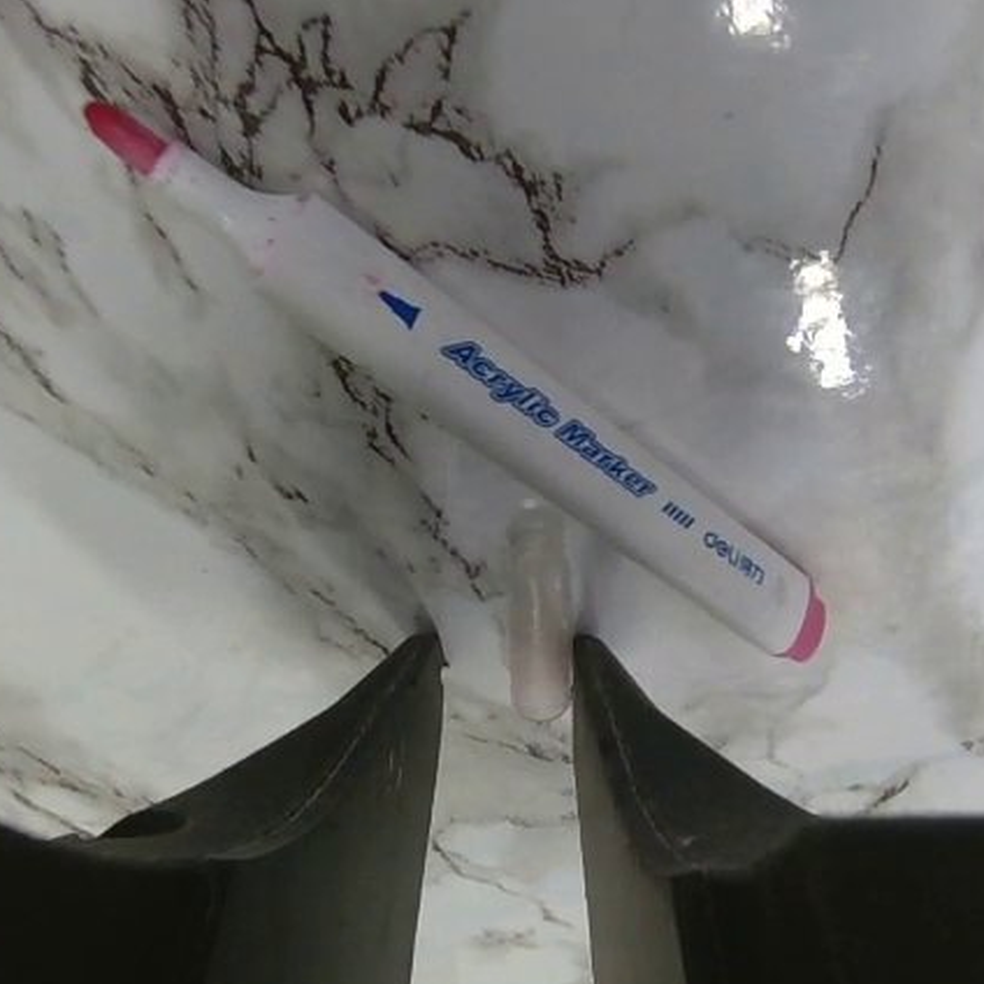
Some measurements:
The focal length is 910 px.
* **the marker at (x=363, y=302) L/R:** Left
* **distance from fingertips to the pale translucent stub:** 0.4 in
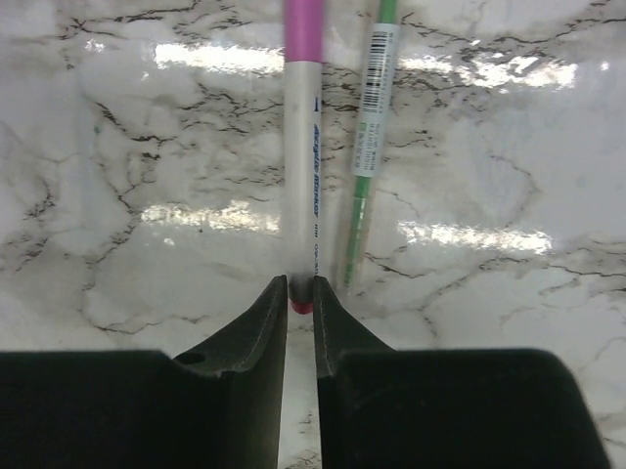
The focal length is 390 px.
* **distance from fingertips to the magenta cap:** 3.7 in
